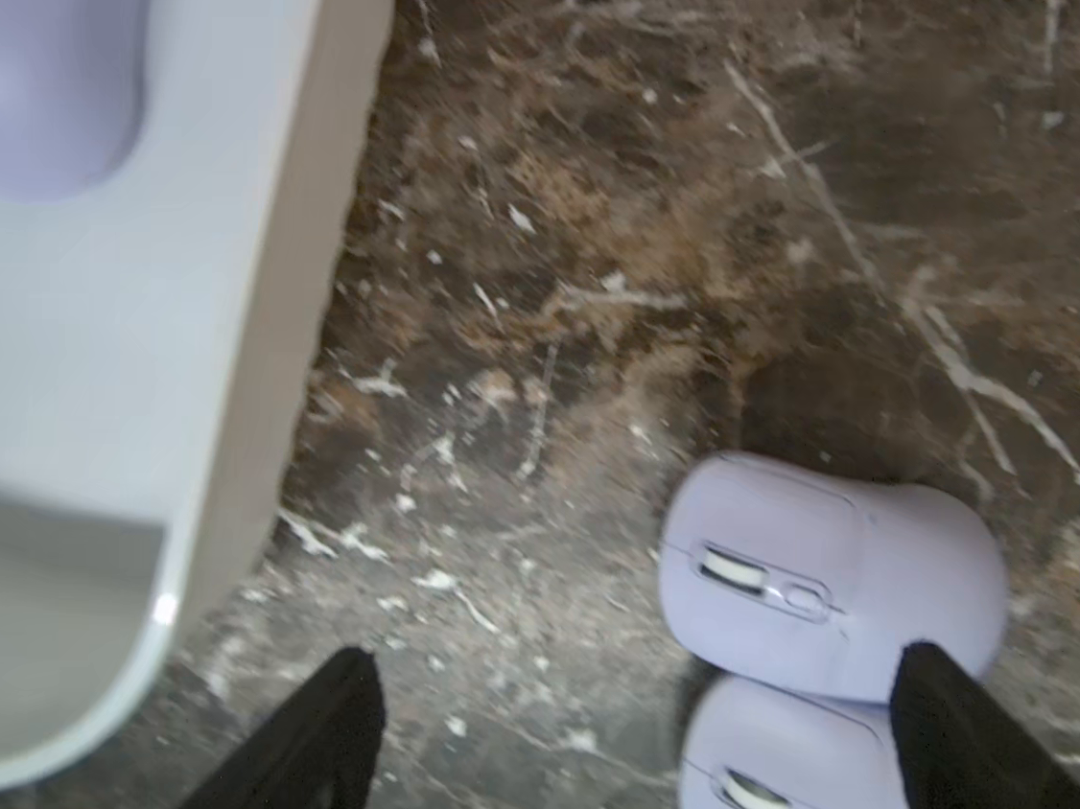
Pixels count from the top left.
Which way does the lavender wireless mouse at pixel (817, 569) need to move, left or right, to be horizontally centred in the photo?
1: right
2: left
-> 2
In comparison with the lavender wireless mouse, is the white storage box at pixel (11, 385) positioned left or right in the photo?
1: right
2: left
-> 2
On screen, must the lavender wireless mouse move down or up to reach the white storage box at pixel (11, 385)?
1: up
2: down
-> 1
